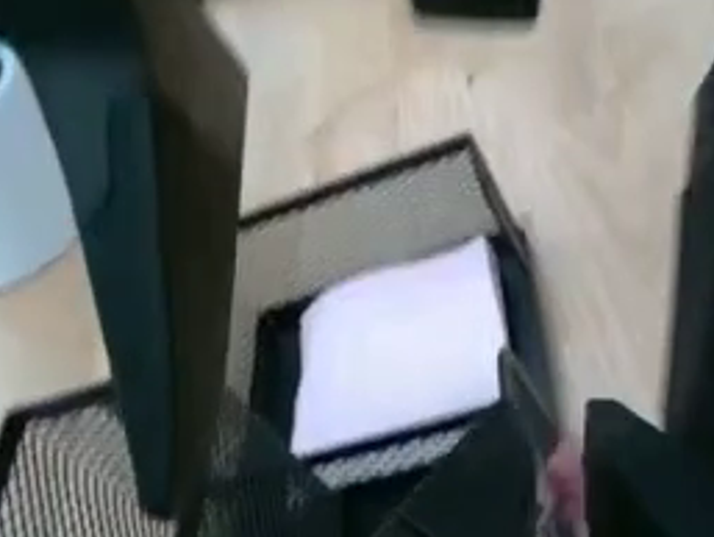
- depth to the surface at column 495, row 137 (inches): 14.1
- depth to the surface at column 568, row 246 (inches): 12.0
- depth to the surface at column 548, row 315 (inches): 11.4
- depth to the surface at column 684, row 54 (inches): 13.3
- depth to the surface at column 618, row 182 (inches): 12.3
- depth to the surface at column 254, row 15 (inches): 20.6
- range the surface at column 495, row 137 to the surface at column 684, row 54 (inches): 3.2
